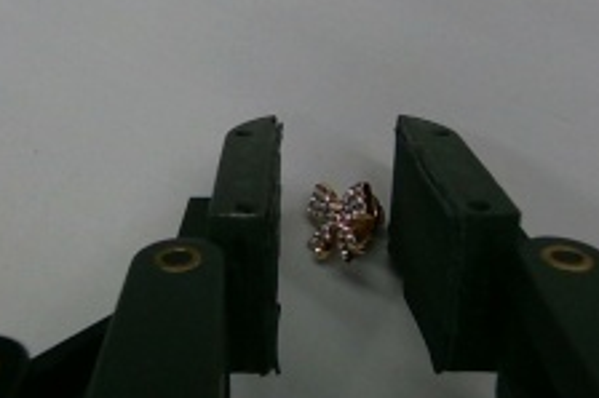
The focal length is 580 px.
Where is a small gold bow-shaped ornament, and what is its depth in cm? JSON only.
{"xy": [340, 220], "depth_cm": 9.5}
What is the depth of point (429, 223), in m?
0.077
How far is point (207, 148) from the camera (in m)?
0.121
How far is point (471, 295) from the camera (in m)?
0.070
